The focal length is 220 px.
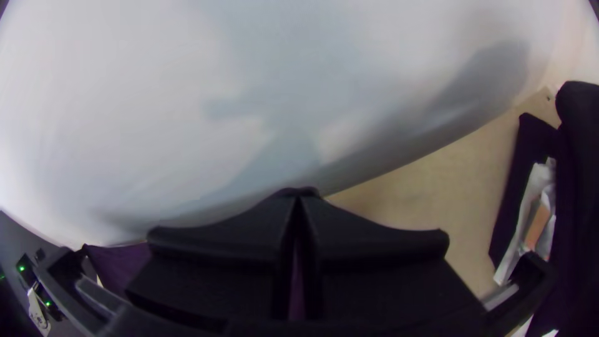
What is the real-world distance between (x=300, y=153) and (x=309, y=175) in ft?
0.164

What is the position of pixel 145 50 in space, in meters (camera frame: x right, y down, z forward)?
(-0.109, -0.066, 0.112)

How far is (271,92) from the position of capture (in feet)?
0.564

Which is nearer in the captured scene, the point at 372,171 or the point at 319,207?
the point at 319,207

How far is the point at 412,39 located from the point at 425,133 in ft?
0.440

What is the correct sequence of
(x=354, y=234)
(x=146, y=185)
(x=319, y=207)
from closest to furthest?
(x=354, y=234) < (x=319, y=207) < (x=146, y=185)

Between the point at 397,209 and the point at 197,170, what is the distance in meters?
0.222

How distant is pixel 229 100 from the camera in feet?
0.548

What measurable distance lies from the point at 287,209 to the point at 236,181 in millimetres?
199

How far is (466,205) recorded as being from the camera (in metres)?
0.163

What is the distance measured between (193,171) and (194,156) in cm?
2.8

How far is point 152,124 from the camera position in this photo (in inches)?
6.39

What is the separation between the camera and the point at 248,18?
12.0 centimetres

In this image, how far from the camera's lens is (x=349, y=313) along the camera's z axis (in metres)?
0.028

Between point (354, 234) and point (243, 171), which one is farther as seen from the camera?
point (243, 171)

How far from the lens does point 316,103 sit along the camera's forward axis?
0.630ft

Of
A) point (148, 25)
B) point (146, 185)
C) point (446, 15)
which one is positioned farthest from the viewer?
point (146, 185)

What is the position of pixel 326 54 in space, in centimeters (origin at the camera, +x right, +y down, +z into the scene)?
(2.0, -6.8, 15.5)

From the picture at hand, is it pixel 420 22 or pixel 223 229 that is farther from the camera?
pixel 420 22

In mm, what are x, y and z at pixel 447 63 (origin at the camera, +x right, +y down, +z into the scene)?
(160, -87, 182)

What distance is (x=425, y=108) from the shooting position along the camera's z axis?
23.0 centimetres

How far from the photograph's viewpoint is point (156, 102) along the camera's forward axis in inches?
5.78

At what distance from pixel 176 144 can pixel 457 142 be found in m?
0.303
